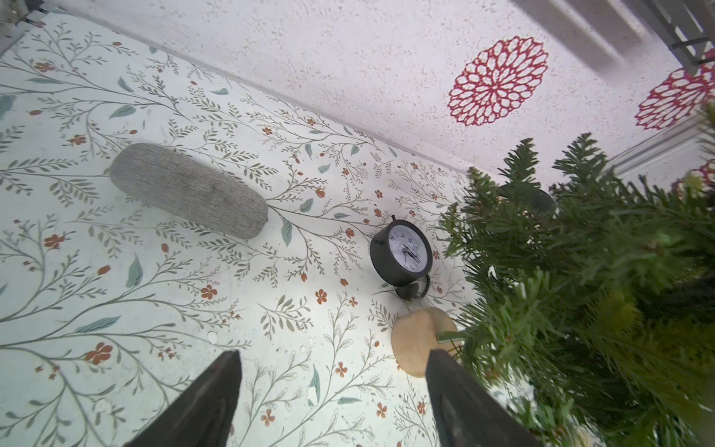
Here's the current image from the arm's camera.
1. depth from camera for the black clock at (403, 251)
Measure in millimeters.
346
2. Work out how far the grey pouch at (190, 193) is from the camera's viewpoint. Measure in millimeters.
263
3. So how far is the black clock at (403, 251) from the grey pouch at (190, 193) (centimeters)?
26.6
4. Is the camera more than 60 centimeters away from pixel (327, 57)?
No.
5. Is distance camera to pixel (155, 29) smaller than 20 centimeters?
No.
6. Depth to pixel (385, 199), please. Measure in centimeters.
43.8
